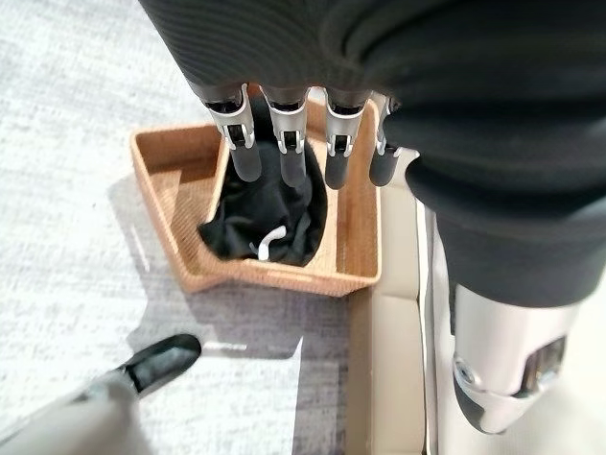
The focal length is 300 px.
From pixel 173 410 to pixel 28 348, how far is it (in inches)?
9.45

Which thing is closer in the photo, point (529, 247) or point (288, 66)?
point (529, 247)

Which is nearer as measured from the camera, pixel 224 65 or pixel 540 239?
pixel 540 239

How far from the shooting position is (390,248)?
521mm

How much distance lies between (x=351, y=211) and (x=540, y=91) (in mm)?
573

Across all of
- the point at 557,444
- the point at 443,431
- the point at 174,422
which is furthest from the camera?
the point at 174,422

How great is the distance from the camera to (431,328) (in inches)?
18.38

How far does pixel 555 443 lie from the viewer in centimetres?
30.9

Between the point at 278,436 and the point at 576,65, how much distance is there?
662mm

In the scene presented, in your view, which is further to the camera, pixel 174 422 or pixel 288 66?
pixel 174 422

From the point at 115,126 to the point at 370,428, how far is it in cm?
72.1

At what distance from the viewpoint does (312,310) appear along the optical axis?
66.7 centimetres

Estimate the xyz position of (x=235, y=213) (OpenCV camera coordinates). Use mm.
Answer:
(-95, -19, 425)

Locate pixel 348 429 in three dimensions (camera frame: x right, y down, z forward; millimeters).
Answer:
(73, 325, 464)

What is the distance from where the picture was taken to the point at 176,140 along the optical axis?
57.2 cm

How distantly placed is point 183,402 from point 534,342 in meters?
0.589

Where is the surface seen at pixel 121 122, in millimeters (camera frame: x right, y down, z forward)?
(-374, -215, 644)

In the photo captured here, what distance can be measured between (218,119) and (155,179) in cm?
55.1

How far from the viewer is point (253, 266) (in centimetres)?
40.7

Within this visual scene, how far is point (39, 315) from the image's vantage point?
1.569 feet

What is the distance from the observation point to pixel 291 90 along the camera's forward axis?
0.123 m

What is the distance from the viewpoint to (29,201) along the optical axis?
53.2 centimetres

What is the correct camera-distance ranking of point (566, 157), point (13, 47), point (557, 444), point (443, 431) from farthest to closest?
1. point (13, 47)
2. point (443, 431)
3. point (557, 444)
4. point (566, 157)
